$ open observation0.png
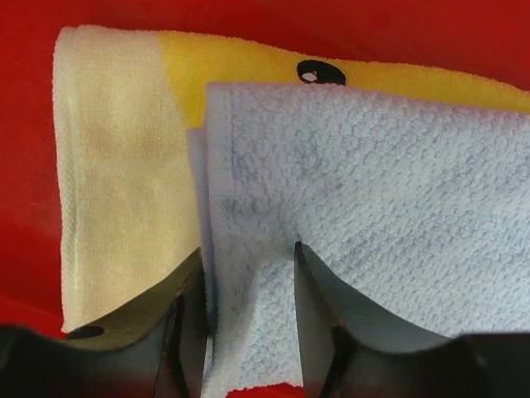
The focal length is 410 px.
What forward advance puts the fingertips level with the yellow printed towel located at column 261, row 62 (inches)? 1.7 inches
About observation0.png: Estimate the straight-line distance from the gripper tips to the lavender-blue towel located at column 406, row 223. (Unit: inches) 2.3 inches
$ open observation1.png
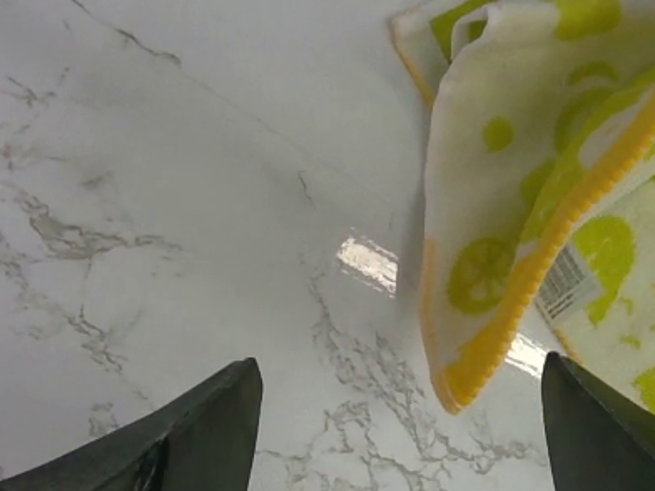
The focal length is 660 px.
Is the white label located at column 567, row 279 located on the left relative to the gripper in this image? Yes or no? no
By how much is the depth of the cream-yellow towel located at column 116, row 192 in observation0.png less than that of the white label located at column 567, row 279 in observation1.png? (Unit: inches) 5.3 inches
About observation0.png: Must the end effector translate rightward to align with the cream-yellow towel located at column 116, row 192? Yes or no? no
